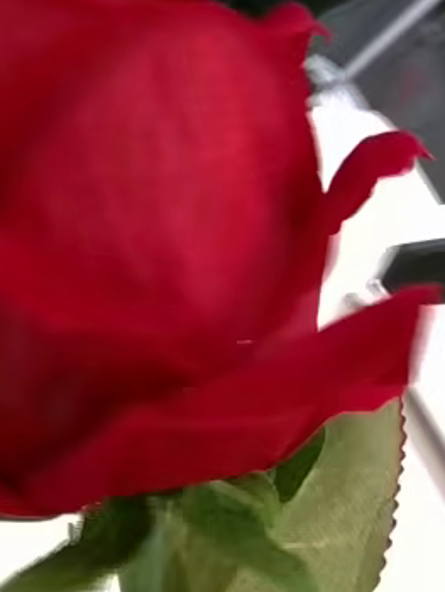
What distance is there between the surface at column 417, row 437 and the surface at column 444, row 328, in centimeters? Round it. Answer: 21cm
I need to know which is nearer the camera, the surface at column 444, row 328 or the surface at column 418, row 420. Answer: the surface at column 418, row 420
Less than 200cm between the lens and the surface at column 376, row 212? Reply YES or NO. Answer: YES
Farther one, the surface at column 417, row 437 or the surface at column 428, row 259? Answer: the surface at column 417, row 437
Distance of the surface at column 425, row 400 from the lens, in centimeters? Round it. Answer: 69cm
